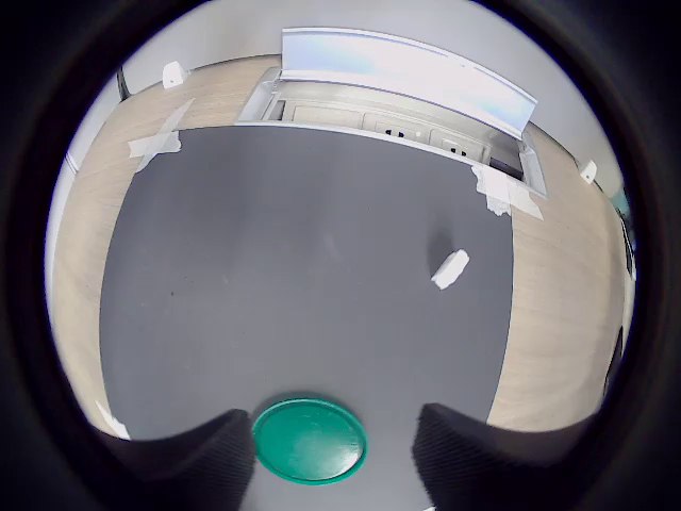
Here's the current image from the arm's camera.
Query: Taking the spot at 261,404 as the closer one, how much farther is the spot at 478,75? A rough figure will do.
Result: 30 mm
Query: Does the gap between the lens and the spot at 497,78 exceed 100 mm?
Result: yes
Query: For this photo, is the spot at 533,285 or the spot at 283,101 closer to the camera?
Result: the spot at 533,285
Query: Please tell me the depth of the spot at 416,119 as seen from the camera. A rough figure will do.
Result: 338 mm
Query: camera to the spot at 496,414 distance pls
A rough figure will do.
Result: 190 mm
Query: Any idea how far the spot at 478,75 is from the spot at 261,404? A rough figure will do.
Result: 374 mm
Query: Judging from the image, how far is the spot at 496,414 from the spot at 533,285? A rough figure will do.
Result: 124 mm
